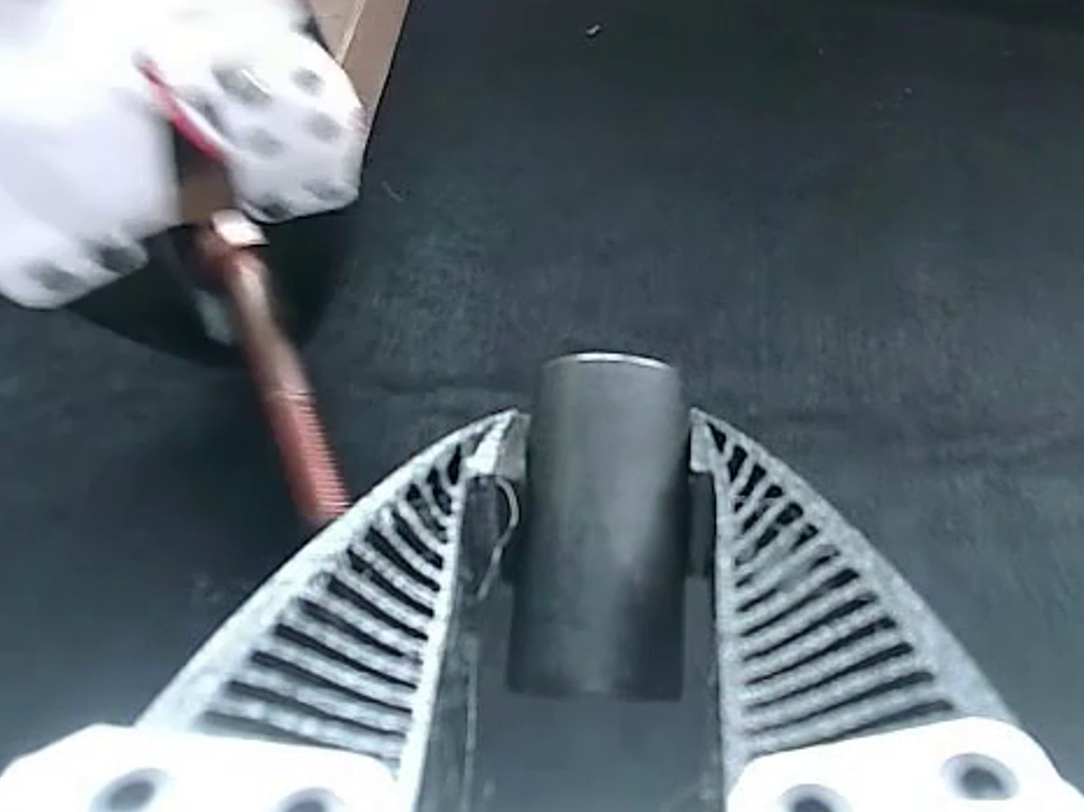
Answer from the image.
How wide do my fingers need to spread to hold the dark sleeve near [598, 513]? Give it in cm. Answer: 2.0
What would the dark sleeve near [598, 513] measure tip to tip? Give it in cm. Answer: 3.9
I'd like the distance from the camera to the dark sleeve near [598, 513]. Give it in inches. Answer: 4.8
